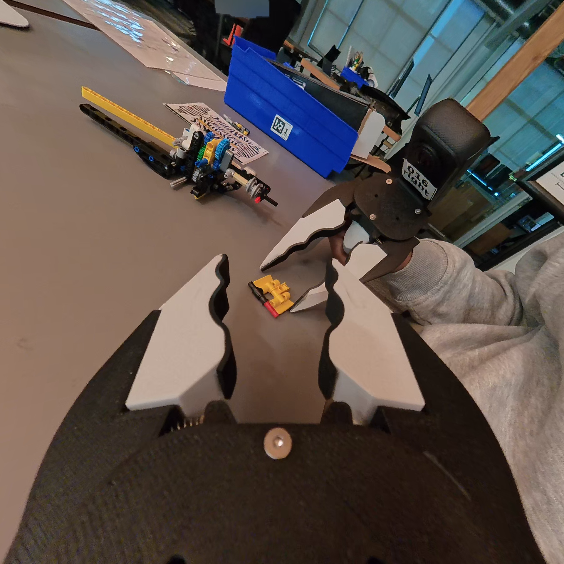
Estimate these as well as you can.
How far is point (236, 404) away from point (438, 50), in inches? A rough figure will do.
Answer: 299 inches.
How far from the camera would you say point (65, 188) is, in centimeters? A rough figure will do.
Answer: 19 centimeters.
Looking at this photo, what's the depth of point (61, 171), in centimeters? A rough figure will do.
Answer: 19 centimeters.
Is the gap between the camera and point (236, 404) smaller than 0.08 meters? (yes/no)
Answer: No.
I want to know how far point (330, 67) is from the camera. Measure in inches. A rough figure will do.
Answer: 68 inches.
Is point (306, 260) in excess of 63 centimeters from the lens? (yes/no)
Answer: No.
